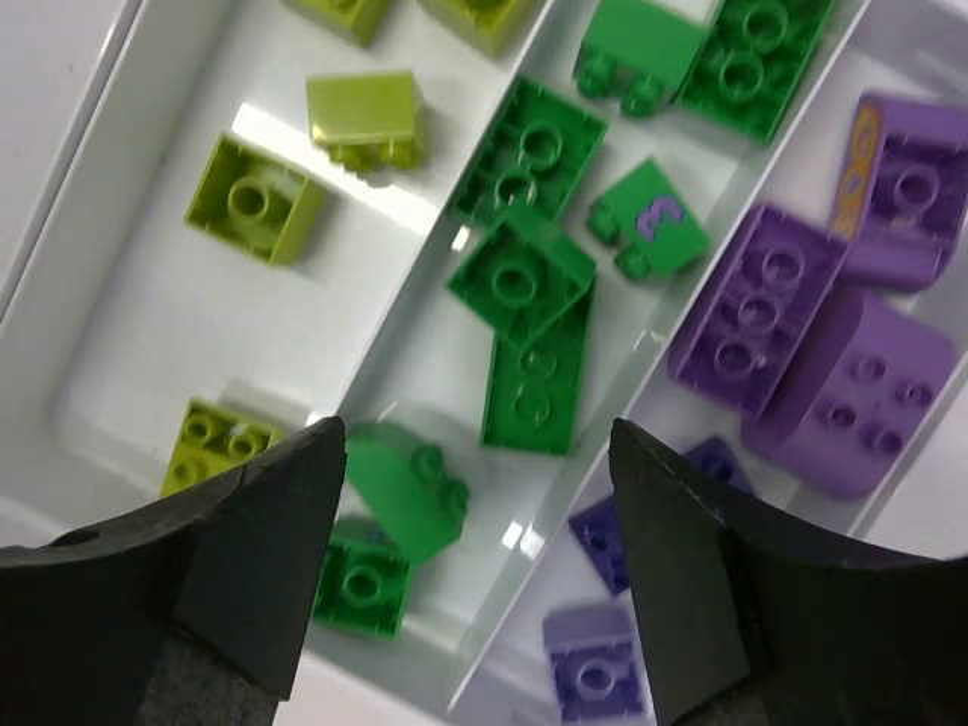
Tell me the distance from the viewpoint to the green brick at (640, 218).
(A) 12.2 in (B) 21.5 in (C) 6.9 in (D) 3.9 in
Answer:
(C)
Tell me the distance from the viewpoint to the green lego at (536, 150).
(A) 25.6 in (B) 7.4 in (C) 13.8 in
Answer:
(B)
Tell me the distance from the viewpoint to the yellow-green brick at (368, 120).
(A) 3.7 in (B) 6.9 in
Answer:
(B)
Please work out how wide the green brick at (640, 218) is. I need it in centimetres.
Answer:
3.2 cm
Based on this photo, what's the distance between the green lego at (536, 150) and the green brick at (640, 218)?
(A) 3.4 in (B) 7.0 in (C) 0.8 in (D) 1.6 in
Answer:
(D)
